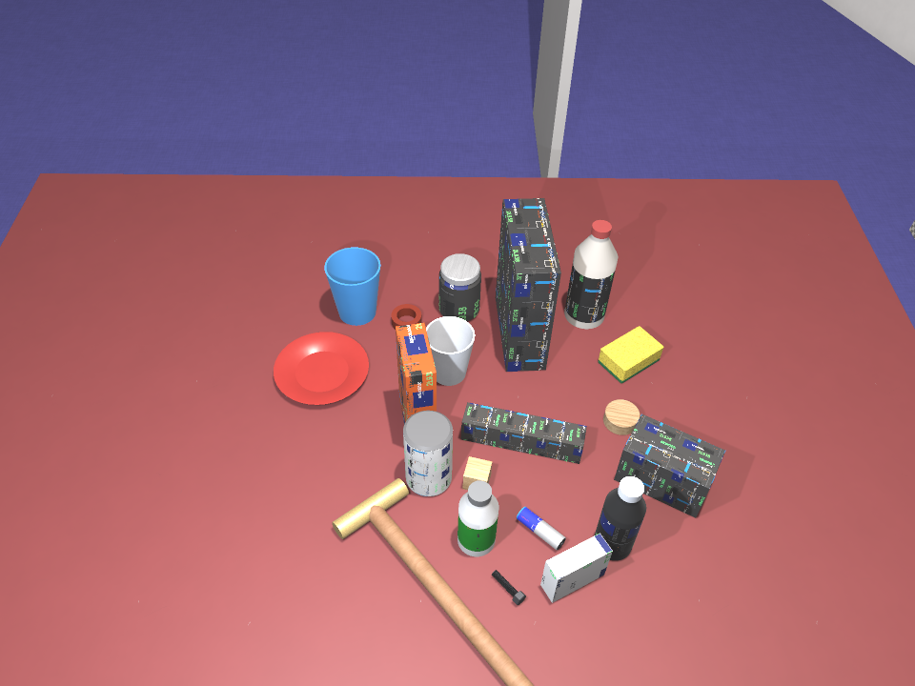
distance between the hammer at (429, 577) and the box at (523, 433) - 25.0 cm
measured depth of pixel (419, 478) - 109.8 cm
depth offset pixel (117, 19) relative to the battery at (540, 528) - 249.2 cm
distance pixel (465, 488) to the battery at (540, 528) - 12.4 cm
